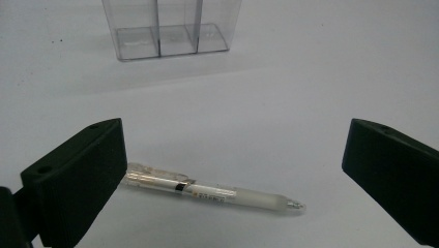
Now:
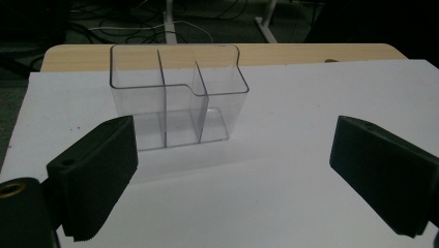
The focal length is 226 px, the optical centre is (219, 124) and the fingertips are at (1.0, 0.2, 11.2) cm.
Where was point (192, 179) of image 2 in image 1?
[190, 86]
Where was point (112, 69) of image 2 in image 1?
out of view
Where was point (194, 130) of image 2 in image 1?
[190, 43]
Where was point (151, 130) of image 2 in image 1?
[144, 42]
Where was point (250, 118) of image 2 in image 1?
[249, 35]
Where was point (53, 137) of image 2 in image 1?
[32, 49]
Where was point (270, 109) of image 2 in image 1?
[270, 27]
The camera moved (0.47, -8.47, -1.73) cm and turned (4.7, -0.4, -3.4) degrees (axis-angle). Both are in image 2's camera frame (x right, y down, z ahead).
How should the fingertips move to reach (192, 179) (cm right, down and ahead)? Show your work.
In image 1: (190, 86)
Lens distortion: small
With the camera's turn undone = (190, 86) rotated by (-4.7, 0.4, 3.4) degrees = (194, 103)
Shift in y = 103 - 179 = -76 px
Pixels from centre = 103 - 124 = -21 px
Depth = (focal length · move down - pixels from centre · move ahead) / shift = (226 · (-8.47) - (-21) · (-1.73)) / (-76) = (-1914.22 - 36.33) / (-76) = -1950.55 / (-76) = 25.7 cm
Right of the camera = (x - centre x) · depth / focal length = (192 - 219) · 25.7 / 226 = -3.1 cm
Down from the camera = (y - centre y) · depth / focal length = (179 - 124) · 25.7 / 226 = 6.3 cm
Offset = (right, down, depth) - fingertips = (-3.1, 6.3, 25.7) - (1.0, 0.2, 11.2) = (-4.1, 6.1, 14.5) cm
Would the fingertips close on that exact spot? no
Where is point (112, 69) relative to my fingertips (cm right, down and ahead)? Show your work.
In image 1: out of view, so can't triangulate
Depth ≈ 19.3 cm
Right of the camera ≈ -9.3 cm
Down from the camera ≈ -4.7 cm
Offset = (right, down, depth) - fingertips = (-9.3, -4.7, 19.3) - (1.0, 0.2, 11.2) = (-10.3, -4.9, 8.1) cm
Would the fingertips close on that exact spot? no
